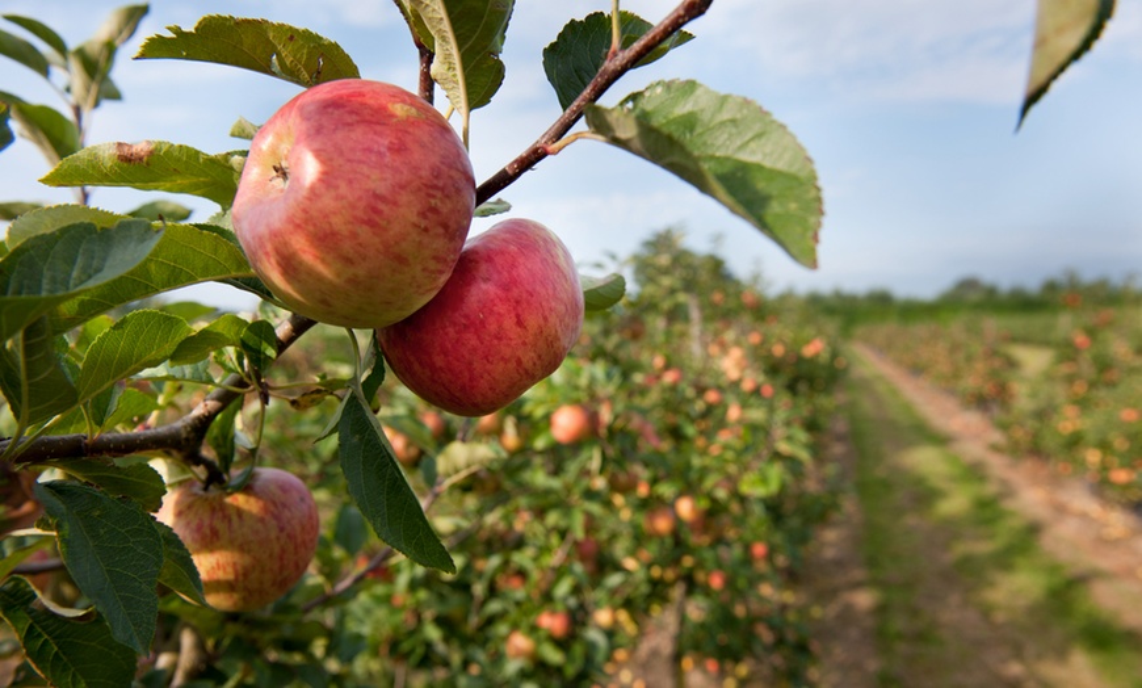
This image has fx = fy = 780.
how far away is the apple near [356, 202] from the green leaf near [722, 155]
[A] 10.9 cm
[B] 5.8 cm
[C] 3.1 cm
A

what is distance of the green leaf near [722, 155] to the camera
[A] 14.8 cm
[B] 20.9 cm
B

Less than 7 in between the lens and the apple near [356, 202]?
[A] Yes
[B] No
B

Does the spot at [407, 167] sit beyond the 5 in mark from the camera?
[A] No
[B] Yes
B

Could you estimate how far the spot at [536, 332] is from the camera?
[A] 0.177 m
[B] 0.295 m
B

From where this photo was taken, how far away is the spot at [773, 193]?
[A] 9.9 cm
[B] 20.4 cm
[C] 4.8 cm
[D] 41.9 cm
B

